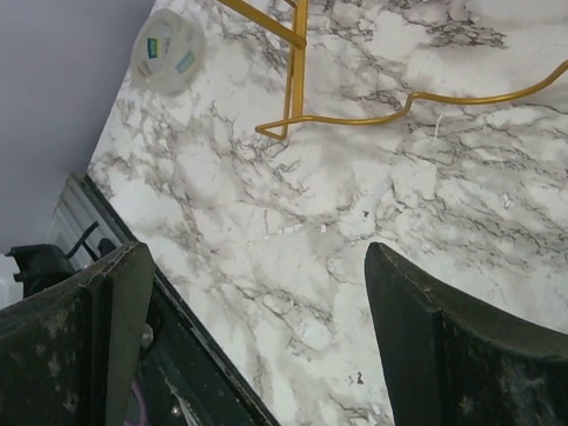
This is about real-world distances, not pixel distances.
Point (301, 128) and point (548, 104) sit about 8.8 in from each other.
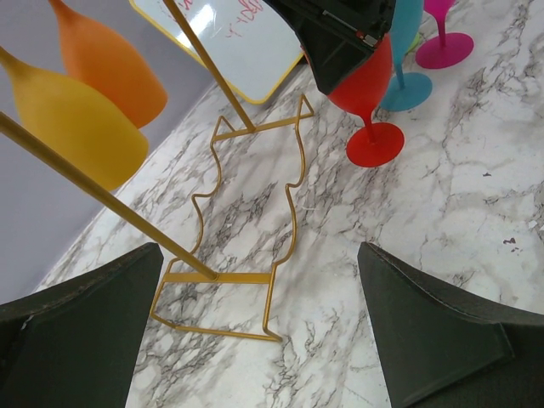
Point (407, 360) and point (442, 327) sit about 1.1 in from each other.
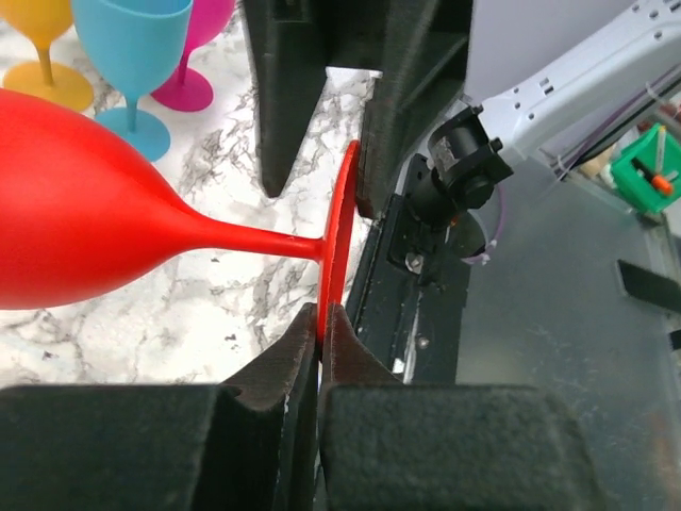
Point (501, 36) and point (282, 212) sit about 18.2 in from each other.
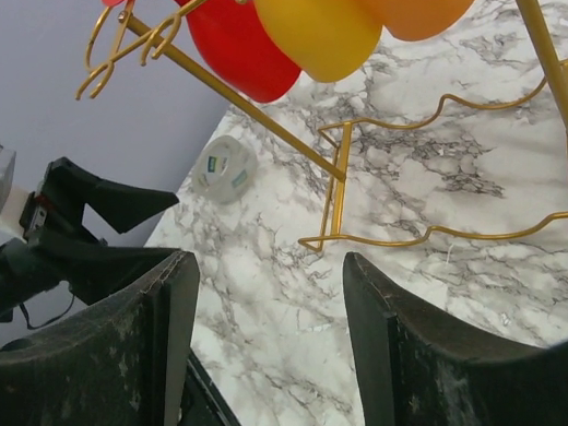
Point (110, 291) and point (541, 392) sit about 14.8 in from each other.
